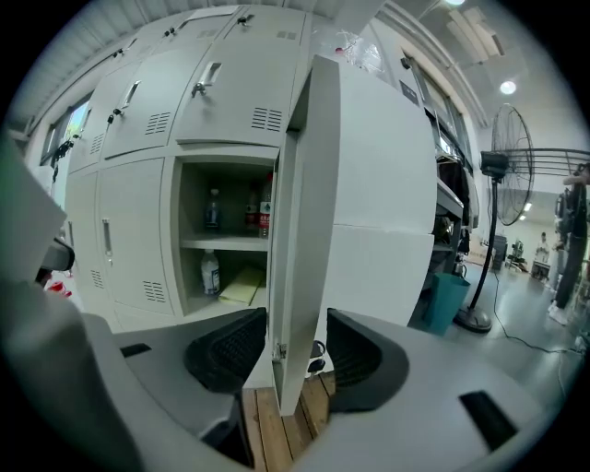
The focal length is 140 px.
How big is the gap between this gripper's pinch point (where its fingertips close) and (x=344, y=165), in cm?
30.5

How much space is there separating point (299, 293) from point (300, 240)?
3.6 cm

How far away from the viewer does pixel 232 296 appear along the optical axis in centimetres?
42.5

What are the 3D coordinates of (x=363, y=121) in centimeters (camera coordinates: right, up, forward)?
(17.5, 30.4, 27.4)

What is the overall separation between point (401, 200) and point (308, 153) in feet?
1.31

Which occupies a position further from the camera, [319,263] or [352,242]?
[352,242]

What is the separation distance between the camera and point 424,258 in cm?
38.4

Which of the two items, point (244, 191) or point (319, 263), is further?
point (244, 191)

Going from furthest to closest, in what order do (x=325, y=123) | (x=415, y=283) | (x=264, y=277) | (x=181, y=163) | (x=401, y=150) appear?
1. (x=264, y=277)
2. (x=415, y=283)
3. (x=401, y=150)
4. (x=181, y=163)
5. (x=325, y=123)

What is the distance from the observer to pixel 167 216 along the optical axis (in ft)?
0.84

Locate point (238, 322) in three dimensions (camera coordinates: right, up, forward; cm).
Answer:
(-3.2, -4.7, 7.0)

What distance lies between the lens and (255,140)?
27.4 cm

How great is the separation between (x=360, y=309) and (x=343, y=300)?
7.7cm

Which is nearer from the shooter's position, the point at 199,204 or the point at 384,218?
the point at 384,218

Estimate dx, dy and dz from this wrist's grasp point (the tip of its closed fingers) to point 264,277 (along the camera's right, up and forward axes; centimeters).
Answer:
(-13.8, -12.1, 52.3)

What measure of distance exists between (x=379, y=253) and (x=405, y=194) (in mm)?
200

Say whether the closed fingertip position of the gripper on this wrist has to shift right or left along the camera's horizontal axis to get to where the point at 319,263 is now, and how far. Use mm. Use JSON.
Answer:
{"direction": "right", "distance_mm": 22}

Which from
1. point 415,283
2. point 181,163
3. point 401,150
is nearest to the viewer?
point 181,163

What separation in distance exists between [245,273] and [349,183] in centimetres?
54.8

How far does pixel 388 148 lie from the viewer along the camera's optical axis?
11.87 inches

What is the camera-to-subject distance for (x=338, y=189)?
290 millimetres

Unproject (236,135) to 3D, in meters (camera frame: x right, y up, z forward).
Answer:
(-0.133, 0.237, 0.259)

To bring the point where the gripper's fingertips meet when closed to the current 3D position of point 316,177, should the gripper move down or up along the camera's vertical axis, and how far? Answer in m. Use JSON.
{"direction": "up", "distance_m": 0.091}

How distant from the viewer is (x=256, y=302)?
0.44 m

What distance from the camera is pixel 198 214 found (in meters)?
0.44

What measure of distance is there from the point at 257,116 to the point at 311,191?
0.33 m

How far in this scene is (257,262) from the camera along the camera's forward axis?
70.6cm
